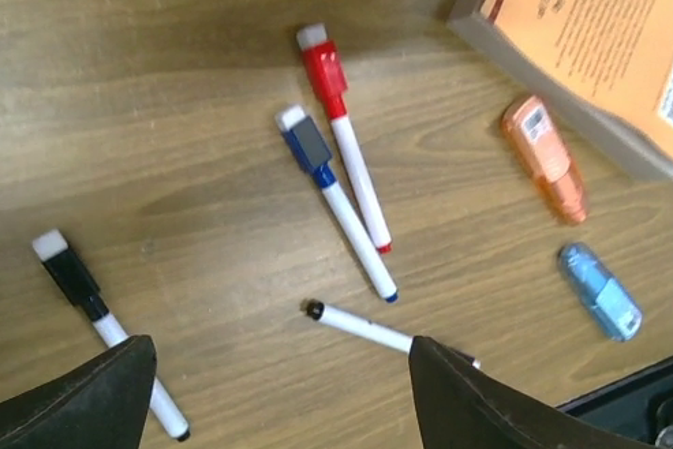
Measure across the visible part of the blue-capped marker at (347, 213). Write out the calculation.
Physical span ≈ 11.2 cm
Endpoints: (287, 109), (396, 299)
Span in the image = sqrt((396 - 287)^2 + (299 - 109)^2) = 219 px
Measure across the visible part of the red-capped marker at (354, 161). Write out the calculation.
Physical span ≈ 11.2 cm
Endpoints: (311, 26), (383, 253)
Span in the image = sqrt((383 - 311)^2 + (253 - 26)^2) = 238 px
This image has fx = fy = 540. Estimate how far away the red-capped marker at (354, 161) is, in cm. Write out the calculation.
Depth = focal length * physical span / span in the image = 540 * 11.2 / 238 = 25.4 cm
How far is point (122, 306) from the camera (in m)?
0.237
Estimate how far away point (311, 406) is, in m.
0.283
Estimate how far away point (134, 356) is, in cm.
13.5
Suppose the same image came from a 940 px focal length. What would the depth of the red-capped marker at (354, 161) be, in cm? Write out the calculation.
Depth = focal length * physical span / span in the image = 940 * 11.2 / 238 = 44.2 cm
